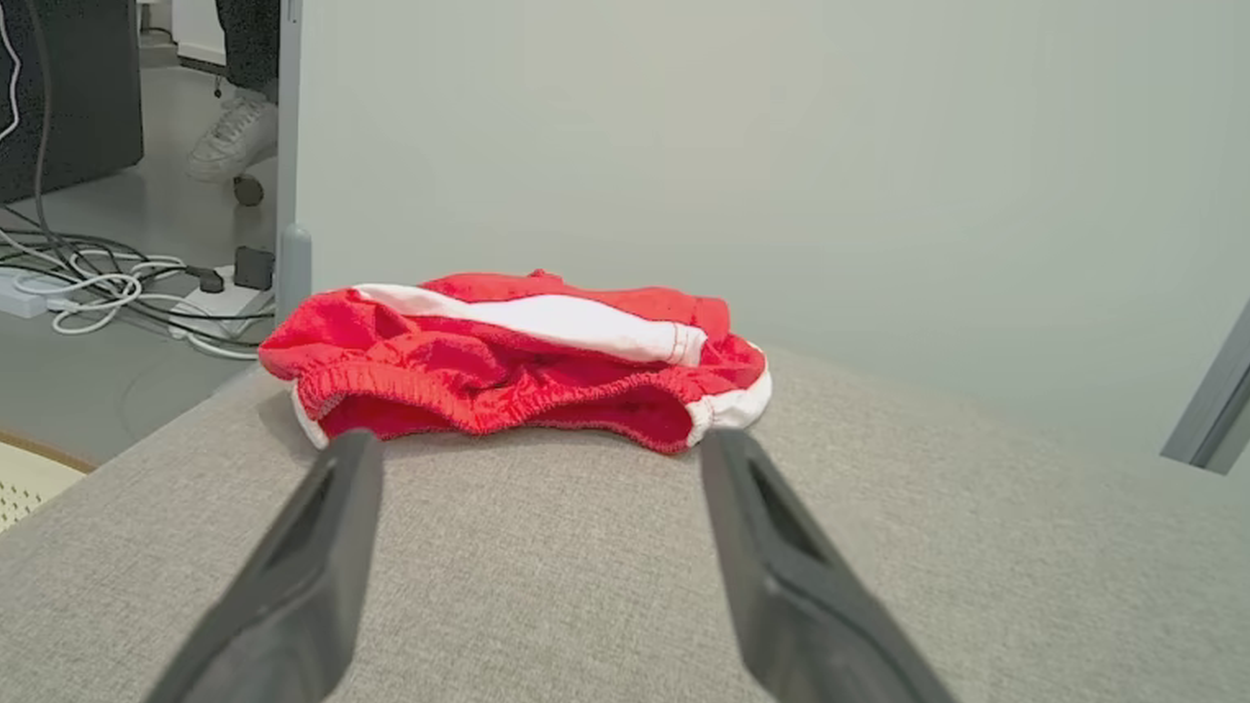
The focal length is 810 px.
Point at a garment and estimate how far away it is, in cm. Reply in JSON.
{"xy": [475, 354], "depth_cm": 37.7}
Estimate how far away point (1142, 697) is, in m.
0.279
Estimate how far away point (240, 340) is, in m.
1.317
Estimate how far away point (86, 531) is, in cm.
29.8
